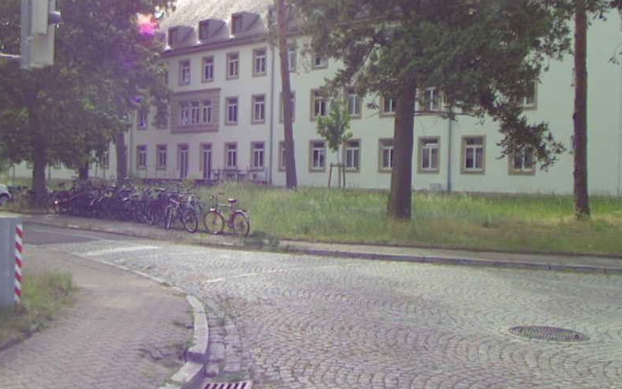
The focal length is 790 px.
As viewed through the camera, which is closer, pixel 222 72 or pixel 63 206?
pixel 63 206

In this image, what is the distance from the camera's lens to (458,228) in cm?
1976

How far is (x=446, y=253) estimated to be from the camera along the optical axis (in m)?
16.4

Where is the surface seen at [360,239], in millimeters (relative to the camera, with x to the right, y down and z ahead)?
(1062, 987, 18625)

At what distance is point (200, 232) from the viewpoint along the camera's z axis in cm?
1879

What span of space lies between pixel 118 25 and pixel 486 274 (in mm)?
20612

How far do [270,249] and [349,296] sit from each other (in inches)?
263

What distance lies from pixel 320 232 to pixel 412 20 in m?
5.27

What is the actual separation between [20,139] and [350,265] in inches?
721

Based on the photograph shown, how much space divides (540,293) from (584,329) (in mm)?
2826

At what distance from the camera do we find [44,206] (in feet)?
94.2

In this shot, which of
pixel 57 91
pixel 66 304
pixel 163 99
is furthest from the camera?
pixel 163 99

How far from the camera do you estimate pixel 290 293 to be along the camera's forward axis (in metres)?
10.9

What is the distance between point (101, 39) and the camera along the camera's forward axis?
86.7 ft

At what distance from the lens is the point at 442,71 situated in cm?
1681

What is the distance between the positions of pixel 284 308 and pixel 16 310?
344 centimetres

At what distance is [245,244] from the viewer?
17.7 m

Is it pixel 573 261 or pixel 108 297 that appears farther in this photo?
pixel 573 261

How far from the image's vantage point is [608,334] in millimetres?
8555

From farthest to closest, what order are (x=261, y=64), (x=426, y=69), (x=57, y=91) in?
(x=261, y=64) → (x=57, y=91) → (x=426, y=69)

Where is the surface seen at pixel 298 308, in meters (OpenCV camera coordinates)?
(-0.17, 1.30, 9.51)

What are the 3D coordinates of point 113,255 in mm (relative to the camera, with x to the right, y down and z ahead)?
(-3788, 1139, 14910)

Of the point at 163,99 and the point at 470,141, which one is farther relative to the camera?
the point at 163,99
